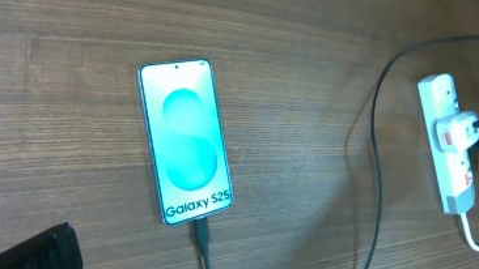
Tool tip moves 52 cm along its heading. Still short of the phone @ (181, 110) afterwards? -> Nope.
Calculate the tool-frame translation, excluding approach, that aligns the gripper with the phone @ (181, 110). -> 10.0 cm to the left, 10.6 cm down.
